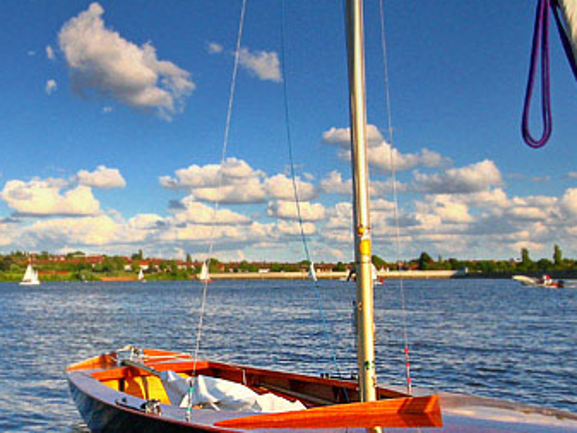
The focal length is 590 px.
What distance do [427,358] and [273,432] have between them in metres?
20.1

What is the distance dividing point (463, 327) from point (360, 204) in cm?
3507

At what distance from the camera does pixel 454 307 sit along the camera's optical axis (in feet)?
215

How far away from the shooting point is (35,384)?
57.9 ft

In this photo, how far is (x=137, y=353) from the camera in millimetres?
13019

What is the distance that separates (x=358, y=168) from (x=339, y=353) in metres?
20.9

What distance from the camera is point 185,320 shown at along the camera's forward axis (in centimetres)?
4899

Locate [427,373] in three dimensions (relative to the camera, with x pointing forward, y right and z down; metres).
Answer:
(21.03, 4.48, 5.45)

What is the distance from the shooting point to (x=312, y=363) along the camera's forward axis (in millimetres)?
22332

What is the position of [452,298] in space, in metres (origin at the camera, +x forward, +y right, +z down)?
(86.69, 21.11, 11.87)

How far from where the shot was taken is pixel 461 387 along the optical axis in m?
18.1

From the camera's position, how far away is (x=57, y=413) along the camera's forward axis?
1376 centimetres

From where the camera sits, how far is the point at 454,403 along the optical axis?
7231 millimetres

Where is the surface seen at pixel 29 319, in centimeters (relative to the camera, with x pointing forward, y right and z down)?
(4685, -2216, 878)

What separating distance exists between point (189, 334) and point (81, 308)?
31.7 meters

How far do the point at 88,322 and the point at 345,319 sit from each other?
20.9 m

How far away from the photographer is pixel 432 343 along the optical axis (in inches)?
1239

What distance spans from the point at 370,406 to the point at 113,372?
7.15m
